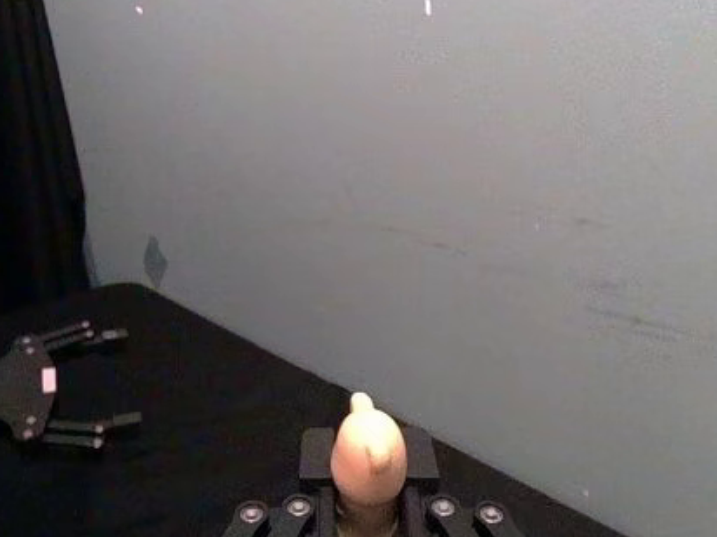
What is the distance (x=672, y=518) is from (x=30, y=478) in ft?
1.60

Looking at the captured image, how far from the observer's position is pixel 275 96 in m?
0.64

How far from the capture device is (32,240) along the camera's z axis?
1.00 meters

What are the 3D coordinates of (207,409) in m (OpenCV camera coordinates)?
(-0.143, 0.133, 0.653)

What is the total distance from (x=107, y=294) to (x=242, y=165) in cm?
34.5

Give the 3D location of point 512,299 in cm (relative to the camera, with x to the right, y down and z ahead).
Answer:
(11.3, 2.3, 51.2)

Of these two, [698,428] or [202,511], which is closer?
[698,428]

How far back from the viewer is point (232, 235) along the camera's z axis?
2.498 feet

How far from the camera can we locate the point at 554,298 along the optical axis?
0.48m

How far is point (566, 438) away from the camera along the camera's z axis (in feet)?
1.68

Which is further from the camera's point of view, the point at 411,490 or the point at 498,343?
the point at 498,343

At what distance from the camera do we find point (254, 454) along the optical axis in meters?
0.58

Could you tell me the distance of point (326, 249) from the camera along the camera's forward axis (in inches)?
25.56

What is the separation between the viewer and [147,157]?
0.85 meters

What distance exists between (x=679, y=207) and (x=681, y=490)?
0.622 ft

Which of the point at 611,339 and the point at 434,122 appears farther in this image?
the point at 434,122

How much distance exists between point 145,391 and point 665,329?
0.49m

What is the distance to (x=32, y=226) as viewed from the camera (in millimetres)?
990

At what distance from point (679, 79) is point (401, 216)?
0.24 meters

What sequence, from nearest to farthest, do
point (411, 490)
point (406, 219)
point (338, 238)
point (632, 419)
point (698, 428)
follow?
point (411, 490)
point (698, 428)
point (632, 419)
point (406, 219)
point (338, 238)

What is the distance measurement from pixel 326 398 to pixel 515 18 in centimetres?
38.7

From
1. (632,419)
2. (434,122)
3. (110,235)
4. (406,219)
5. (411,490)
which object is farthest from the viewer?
(110,235)

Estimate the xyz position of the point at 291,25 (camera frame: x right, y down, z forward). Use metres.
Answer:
(-0.060, -0.216, 0.595)
